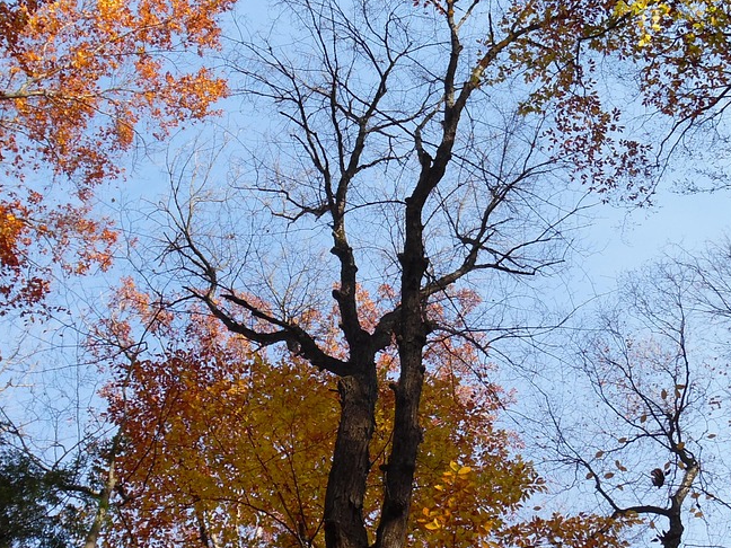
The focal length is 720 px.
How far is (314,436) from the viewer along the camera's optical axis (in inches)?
435

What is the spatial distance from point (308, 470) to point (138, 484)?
326 centimetres

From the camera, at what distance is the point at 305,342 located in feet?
26.9

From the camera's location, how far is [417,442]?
6460 millimetres

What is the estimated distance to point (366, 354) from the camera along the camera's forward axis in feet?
24.9

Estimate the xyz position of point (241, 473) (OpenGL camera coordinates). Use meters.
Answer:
(-1.69, -2.67, -10.22)

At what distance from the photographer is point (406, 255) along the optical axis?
7.68m

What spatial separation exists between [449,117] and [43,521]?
277 inches

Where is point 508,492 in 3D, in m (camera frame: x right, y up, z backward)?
(1.88, -2.83, -9.89)

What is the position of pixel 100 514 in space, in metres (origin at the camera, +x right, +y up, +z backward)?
(-3.74, -3.34, -10.61)

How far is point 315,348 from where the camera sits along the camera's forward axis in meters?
8.12

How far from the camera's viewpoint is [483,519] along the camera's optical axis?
873cm

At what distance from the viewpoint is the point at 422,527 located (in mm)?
8598

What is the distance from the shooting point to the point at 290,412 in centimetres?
1120

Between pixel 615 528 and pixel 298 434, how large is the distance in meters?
4.96
